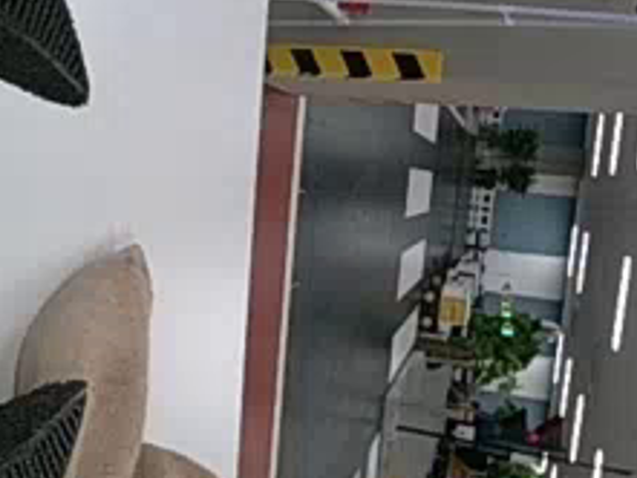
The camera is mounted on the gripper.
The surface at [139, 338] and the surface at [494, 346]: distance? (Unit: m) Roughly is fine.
9.22 m.
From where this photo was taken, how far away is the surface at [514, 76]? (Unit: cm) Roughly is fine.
209 cm.
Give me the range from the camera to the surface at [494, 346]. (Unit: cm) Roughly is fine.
910 cm.
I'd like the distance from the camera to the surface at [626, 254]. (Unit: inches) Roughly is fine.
322 in.
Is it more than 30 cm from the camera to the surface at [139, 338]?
Yep.
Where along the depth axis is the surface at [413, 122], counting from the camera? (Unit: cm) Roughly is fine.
667 cm.
